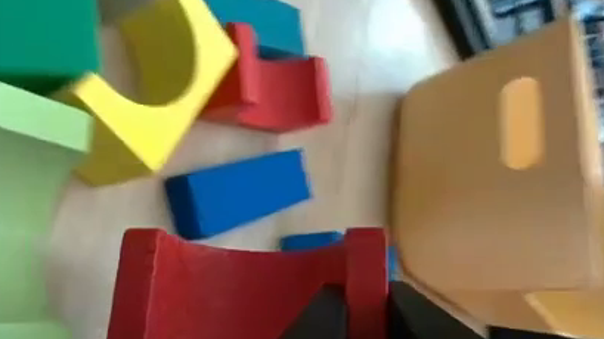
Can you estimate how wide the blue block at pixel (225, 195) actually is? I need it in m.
0.023 m
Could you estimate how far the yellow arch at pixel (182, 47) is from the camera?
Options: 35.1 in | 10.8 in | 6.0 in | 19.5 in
6.0 in
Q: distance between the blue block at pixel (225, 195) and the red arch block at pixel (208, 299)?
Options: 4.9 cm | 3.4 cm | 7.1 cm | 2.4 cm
7.1 cm
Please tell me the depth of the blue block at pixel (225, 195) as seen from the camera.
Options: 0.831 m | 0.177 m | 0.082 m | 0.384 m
0.177 m
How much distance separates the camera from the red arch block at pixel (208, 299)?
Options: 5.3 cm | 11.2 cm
11.2 cm
